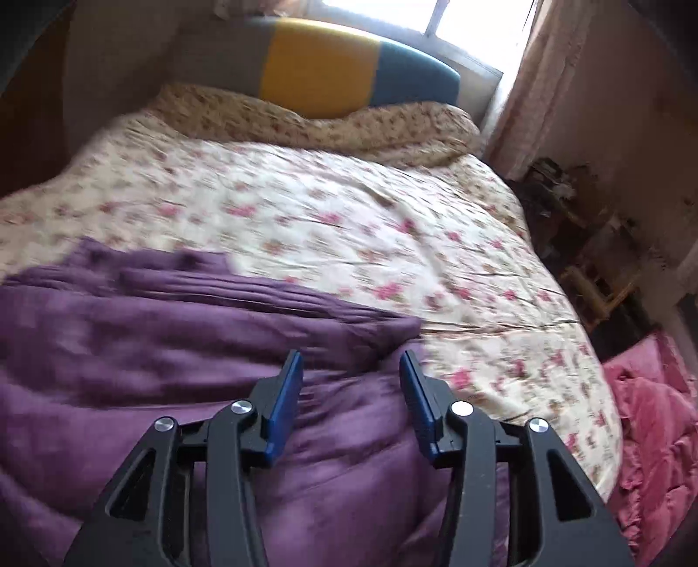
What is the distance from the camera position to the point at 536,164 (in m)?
1.22

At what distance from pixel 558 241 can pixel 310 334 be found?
5.422 ft

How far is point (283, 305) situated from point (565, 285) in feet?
4.94

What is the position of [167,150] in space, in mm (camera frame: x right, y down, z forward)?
(-426, -336, 462)

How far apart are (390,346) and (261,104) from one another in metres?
0.86

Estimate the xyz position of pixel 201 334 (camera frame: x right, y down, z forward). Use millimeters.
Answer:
(-74, 21, 121)

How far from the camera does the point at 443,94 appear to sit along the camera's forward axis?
814mm

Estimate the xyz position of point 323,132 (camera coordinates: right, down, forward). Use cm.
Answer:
(-7.9, -51.6, 75.0)

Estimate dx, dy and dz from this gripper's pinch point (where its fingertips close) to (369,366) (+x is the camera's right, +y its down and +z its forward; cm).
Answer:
(1.2, 0.8, 3.2)

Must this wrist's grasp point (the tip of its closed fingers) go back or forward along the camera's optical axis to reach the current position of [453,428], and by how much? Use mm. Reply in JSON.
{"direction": "back", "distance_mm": 59}

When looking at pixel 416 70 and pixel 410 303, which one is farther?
pixel 416 70

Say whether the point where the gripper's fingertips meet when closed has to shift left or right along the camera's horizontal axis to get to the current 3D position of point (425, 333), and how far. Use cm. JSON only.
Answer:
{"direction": "right", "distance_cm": 7.1}

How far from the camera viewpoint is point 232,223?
0.27 m

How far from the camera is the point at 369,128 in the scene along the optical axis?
2.680ft

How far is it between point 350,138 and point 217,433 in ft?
3.08

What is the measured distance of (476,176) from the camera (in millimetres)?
785

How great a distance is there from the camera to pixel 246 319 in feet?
0.44

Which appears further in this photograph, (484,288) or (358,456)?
(484,288)

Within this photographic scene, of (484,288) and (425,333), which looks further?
(484,288)

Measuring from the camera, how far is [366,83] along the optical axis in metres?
0.74

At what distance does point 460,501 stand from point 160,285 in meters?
0.17

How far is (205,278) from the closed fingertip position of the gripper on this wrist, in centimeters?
10.1

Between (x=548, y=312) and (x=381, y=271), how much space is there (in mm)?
277

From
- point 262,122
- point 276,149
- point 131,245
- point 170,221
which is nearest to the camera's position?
point 131,245

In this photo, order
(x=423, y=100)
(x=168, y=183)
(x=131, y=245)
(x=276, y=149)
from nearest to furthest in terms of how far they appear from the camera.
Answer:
1. (x=131, y=245)
2. (x=168, y=183)
3. (x=276, y=149)
4. (x=423, y=100)

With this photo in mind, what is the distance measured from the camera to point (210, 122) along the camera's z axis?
68.4 cm

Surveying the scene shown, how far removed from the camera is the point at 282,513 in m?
0.08
